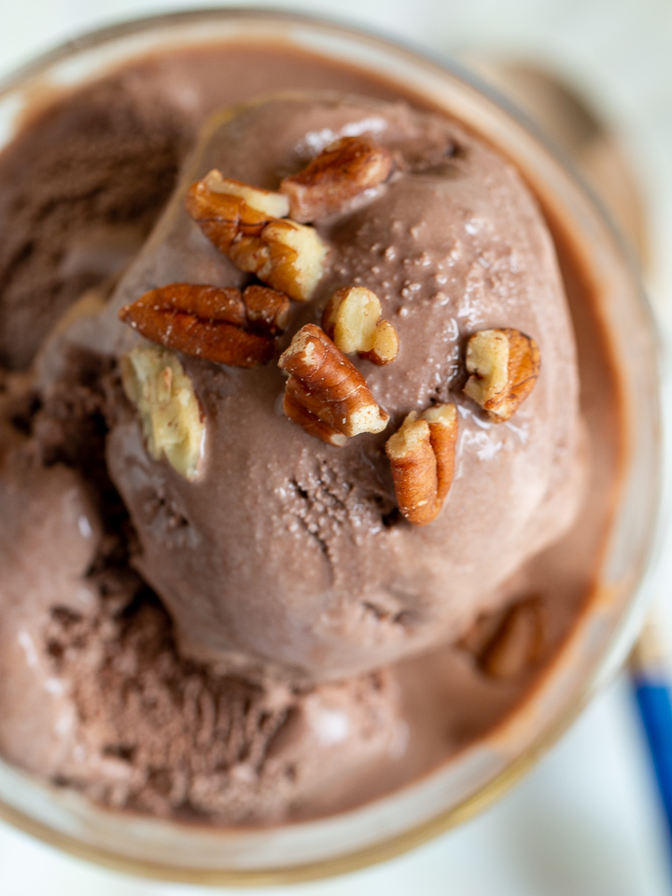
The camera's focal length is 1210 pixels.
Question: Guess how far the light beige nut fragment at (258, 233) is from the lens. (Unit: inches) Digits only.
Answer: 4.8

Question: What's the distance to the pecan piece at (199, 324) from the camera position, in inches? Digits only.
Answer: 4.8

Question: What's the distance from my viewpoint to the ice cream scoop with ridges at (329, 506), in inches? Digits only.
Answer: 4.9

Question: Is it more than 2.6 in from the camera to the spot at pixel (327, 275)?
Answer: yes

Question: what is distance of the spot at pixel (385, 345) to the camera
(Unit: inches) Digits only.
Answer: 4.6

Question: whats closer to the camera the spot at pixel (245, 319) or the spot at pixel (574, 659)
Answer: spot at pixel (245, 319)

Question: What is the direct line distance between the ice cream scoop with ridges at (329, 506) and the pecan piece at (199, 324), in inches? Digits only.
Answer: 0.9

